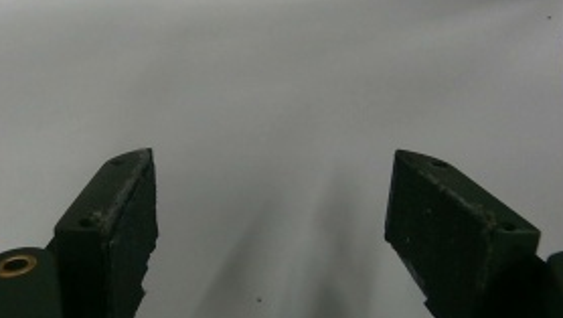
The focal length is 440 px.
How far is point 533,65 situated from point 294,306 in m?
0.148

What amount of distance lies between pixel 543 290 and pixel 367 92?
4.88 inches

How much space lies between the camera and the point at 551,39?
0.209m

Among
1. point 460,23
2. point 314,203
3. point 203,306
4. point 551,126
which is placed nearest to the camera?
point 203,306

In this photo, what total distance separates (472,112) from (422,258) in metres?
0.108

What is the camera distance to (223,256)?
0.139 metres

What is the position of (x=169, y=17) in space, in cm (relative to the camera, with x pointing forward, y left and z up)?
(20.7, 5.5, 6.9)

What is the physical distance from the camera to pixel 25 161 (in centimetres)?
15.5

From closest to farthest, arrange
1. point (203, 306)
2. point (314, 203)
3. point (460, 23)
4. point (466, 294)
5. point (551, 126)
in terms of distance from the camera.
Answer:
point (466, 294)
point (203, 306)
point (314, 203)
point (551, 126)
point (460, 23)

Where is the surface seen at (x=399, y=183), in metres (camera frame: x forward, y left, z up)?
(0.099, -0.025, -0.005)

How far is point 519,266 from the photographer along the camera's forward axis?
0.240 feet

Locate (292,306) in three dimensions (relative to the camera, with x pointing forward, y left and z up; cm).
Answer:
(13.1, -0.3, -4.4)

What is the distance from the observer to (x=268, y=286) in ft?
0.442

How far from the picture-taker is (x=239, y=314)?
0.423 feet

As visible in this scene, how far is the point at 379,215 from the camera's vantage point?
15.1 centimetres

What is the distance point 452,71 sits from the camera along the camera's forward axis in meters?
0.193

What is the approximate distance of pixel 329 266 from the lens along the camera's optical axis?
0.459ft

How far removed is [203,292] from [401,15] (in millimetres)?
159

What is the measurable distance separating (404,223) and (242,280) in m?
0.058

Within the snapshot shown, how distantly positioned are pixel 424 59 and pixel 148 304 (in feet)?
0.491

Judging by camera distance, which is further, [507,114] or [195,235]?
[507,114]

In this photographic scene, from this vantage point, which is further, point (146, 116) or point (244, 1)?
point (244, 1)

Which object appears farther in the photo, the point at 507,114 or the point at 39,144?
the point at 507,114
